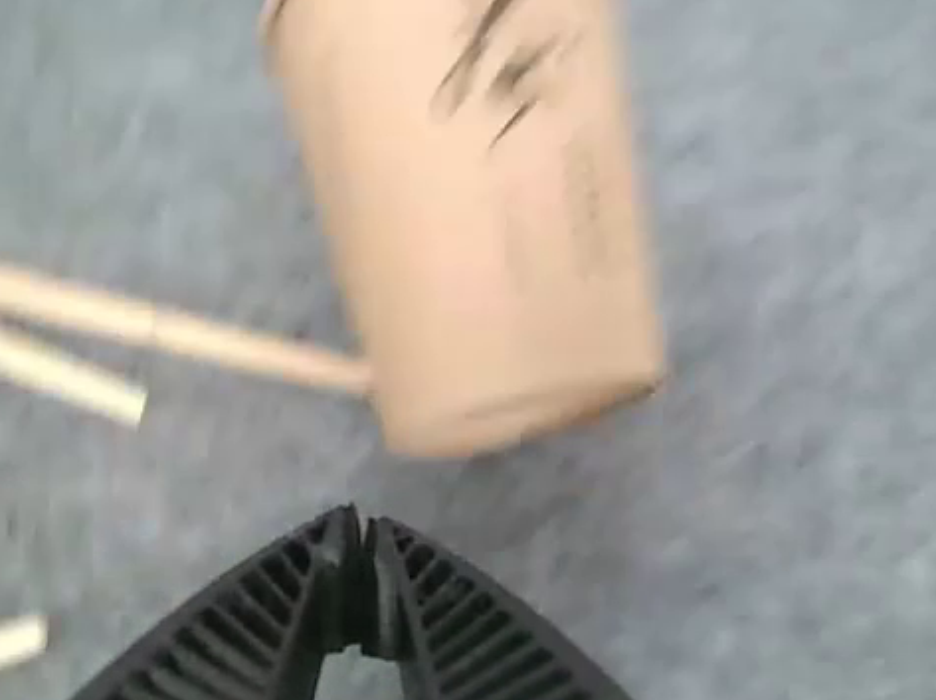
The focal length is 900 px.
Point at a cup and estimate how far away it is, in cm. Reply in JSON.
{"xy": [469, 178], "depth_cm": 14.5}
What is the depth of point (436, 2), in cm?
14.7
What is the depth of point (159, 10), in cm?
21.5
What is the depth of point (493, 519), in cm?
18.6
